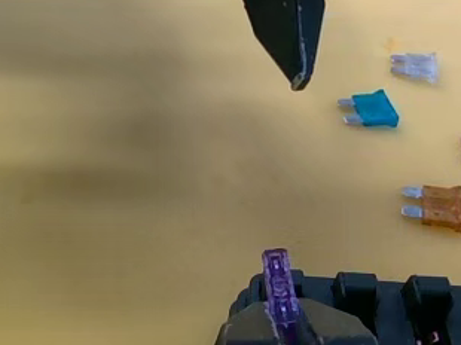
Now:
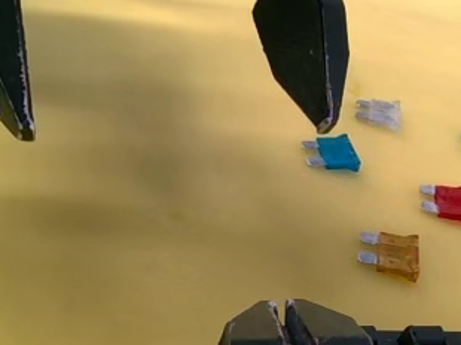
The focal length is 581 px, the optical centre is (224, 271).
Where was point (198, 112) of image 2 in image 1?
[229, 76]
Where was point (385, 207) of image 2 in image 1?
[426, 161]
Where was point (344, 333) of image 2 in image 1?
on the gripper
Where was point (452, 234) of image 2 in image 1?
out of view
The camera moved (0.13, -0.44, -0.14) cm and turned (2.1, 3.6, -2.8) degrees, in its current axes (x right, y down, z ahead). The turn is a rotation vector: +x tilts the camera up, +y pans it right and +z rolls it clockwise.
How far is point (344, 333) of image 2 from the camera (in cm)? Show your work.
In image 1: it moves with the camera, so can't triangulate
Depth ≈ 8.1 cm
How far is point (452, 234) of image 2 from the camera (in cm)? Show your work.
In image 1: out of view, so can't triangulate
Depth ≈ 18.6 cm
